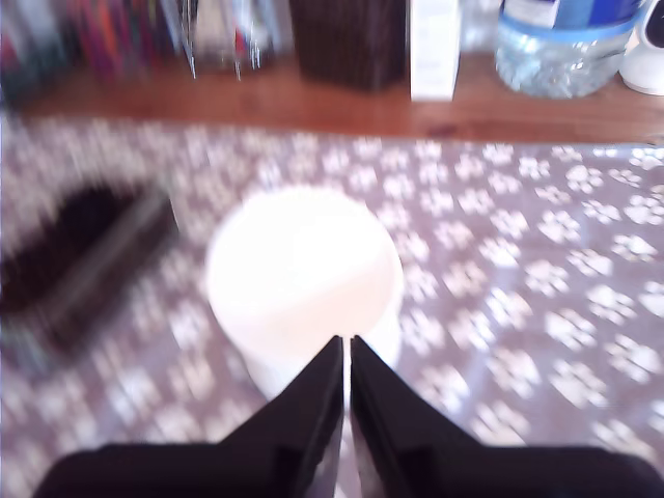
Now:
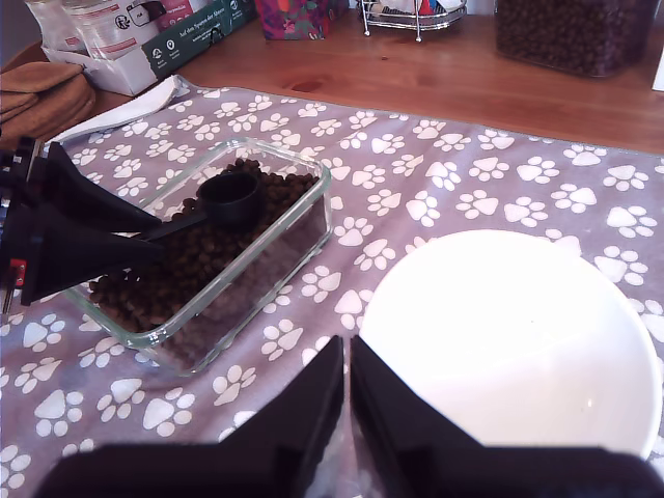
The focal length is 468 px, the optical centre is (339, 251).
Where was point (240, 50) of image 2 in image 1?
[72, 89]
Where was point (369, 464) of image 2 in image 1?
on the gripper
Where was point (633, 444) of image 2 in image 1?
[385, 303]
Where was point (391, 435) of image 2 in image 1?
on the gripper
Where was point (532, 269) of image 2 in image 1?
[318, 214]
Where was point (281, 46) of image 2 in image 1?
[113, 85]
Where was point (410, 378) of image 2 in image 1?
[247, 301]
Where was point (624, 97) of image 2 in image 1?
[393, 102]
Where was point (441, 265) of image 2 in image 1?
[257, 220]
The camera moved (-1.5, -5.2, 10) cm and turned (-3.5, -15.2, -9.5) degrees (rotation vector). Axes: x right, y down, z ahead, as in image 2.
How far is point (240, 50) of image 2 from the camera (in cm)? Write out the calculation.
Match in image 1: (72, 89)
Lens distortion: small
With the camera's turn undone = (72, 89) rotated by (3.5, 15.2, 9.5) degrees = (242, 45)
Disparity in y = 45 - 50 = -5 px, too small to triangulate
Depth by eye ~ 70.0 cm
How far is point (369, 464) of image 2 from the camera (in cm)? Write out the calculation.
Match in image 1: it moves with the camera, so can't triangulate
Depth by eye ~ 9.7 cm
